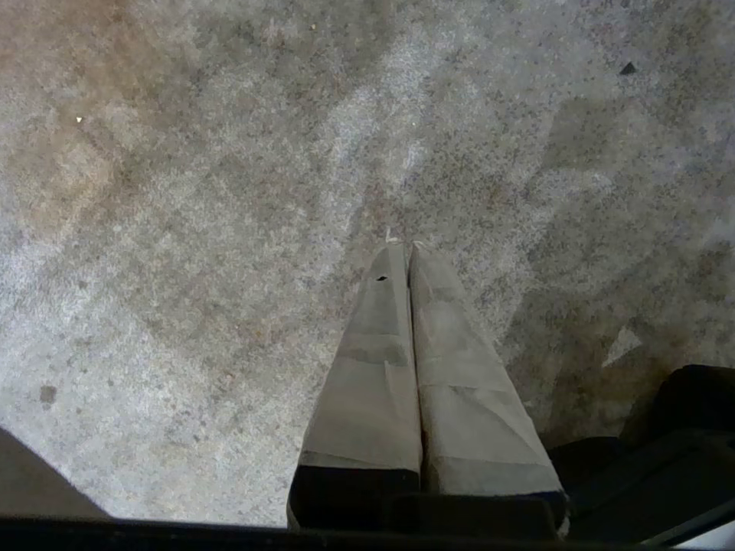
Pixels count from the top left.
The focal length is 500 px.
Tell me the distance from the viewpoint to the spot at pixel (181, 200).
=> 0.486 m
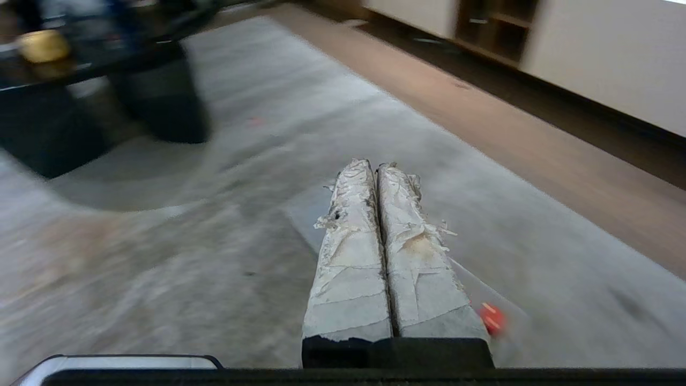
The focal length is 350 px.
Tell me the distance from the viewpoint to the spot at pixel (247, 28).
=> 1.992 m
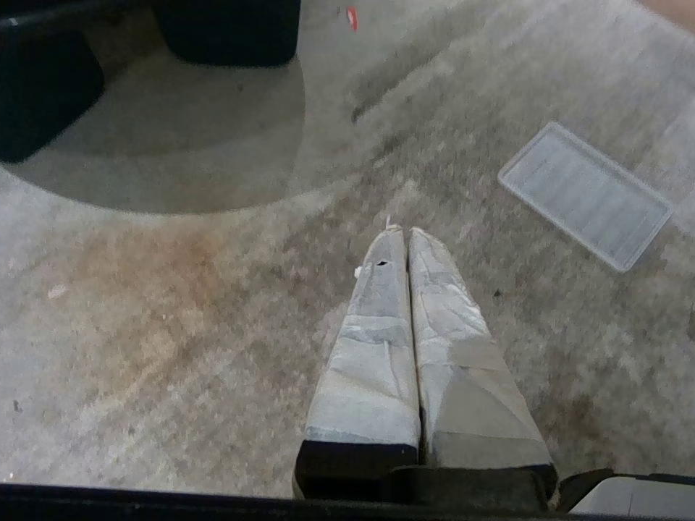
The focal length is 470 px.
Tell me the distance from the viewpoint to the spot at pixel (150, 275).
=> 0.740 m
